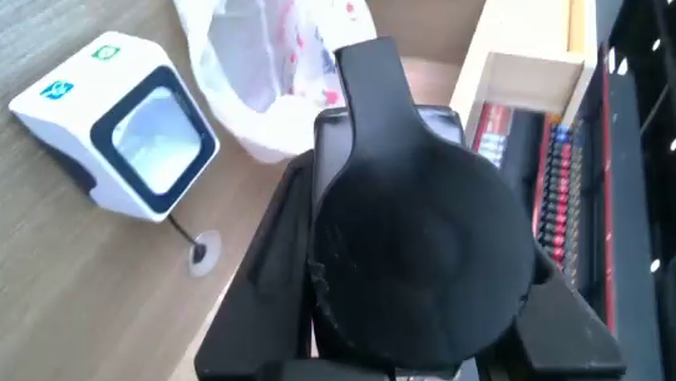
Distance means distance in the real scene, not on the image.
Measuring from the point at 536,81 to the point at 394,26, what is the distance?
295 millimetres

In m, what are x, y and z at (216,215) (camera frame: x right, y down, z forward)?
(-0.142, 0.029, 0.471)

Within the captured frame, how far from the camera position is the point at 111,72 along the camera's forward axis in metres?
0.258

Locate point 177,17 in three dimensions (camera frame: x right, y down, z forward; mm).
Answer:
(-140, -151, 349)

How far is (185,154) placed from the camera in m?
0.313

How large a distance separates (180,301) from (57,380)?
13.6 cm

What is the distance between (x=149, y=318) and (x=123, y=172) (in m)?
0.201

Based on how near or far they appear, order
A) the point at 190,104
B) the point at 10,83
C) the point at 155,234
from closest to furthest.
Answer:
the point at 10,83 < the point at 190,104 < the point at 155,234

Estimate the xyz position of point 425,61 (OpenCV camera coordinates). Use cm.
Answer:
(17.7, -26.2, 80.5)

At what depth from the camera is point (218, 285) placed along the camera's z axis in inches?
19.90

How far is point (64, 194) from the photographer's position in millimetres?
292

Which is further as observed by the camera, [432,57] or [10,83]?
[432,57]

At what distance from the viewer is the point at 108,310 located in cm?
35.4

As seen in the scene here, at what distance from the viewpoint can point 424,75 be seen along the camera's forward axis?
2.551 ft

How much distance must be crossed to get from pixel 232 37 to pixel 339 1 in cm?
12.8

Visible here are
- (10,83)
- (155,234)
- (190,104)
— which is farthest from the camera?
(155,234)

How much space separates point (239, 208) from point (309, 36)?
0.234 m

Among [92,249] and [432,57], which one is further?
[432,57]

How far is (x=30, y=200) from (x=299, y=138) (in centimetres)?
26.9

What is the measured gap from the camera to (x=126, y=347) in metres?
0.383

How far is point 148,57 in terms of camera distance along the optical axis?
0.268m

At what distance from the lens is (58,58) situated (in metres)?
0.265
